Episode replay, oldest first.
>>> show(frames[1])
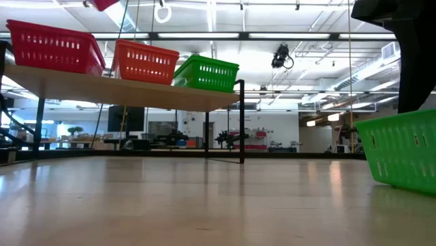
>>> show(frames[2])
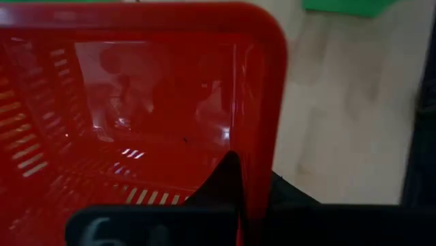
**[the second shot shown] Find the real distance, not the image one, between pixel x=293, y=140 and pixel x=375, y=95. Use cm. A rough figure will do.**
A straight line from pixel x=293, y=140 to pixel x=375, y=95 would be 15 centimeters long.

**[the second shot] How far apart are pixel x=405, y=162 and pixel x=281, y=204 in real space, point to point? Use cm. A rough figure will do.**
A straight line from pixel x=405, y=162 to pixel x=281, y=204 would be 39 centimeters long.

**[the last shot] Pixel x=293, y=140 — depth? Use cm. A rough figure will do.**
The camera sees pixel x=293, y=140 at a depth of 37 centimeters.

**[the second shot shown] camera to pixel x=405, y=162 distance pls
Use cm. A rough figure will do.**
The scene depth at pixel x=405, y=162 is 34 centimeters.

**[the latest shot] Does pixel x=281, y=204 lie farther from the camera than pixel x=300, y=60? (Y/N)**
N

